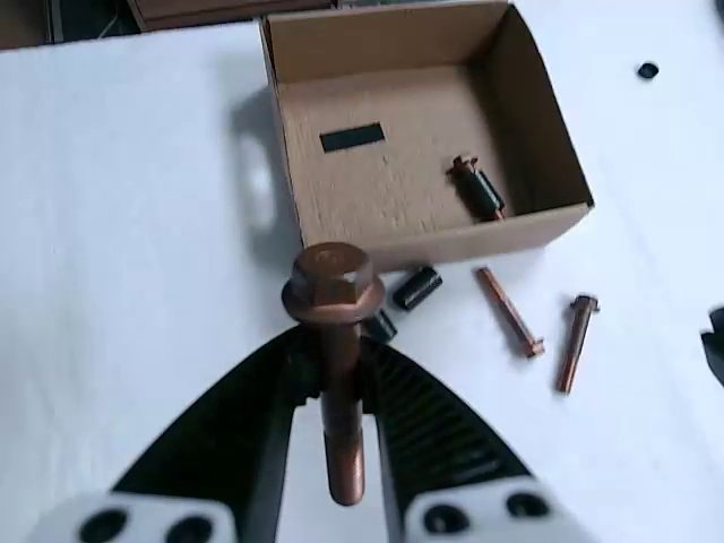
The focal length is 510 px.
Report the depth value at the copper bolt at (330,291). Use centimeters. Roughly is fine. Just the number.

11

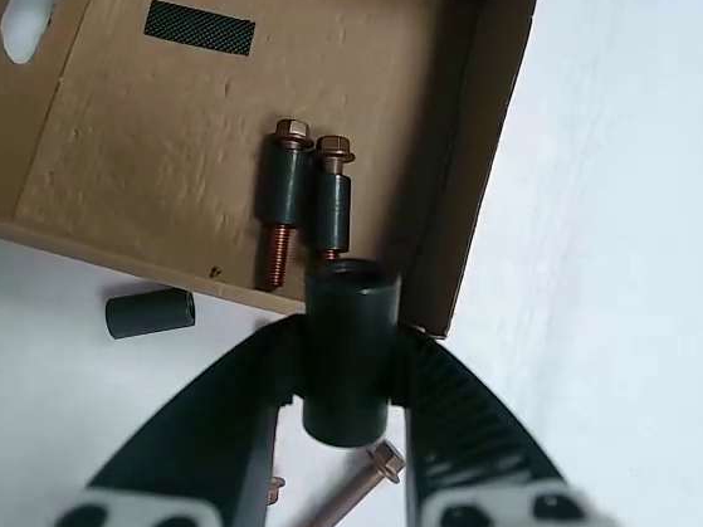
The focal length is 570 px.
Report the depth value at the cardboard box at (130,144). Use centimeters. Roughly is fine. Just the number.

26

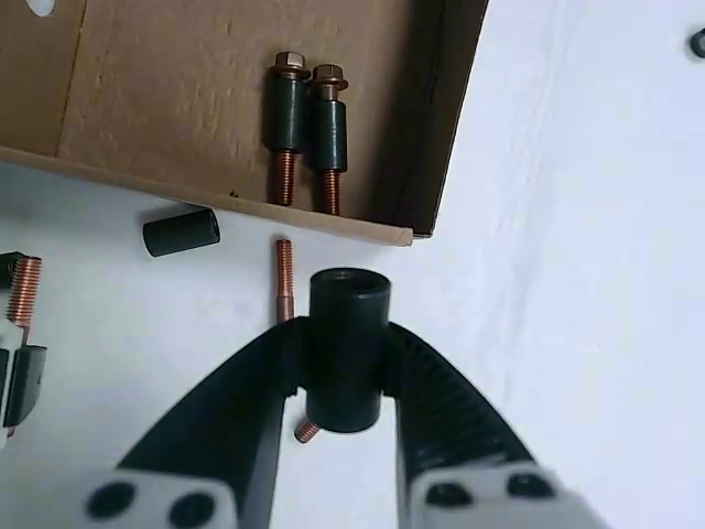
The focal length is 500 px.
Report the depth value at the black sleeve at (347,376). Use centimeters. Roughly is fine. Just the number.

13

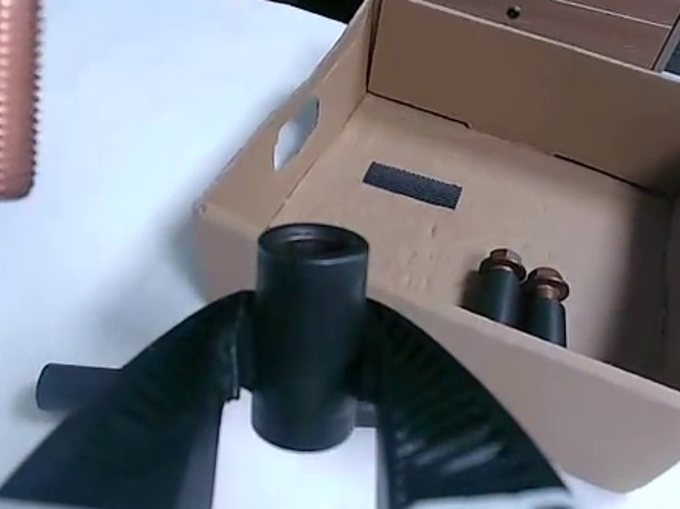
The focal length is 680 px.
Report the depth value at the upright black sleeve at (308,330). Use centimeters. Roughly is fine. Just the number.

12

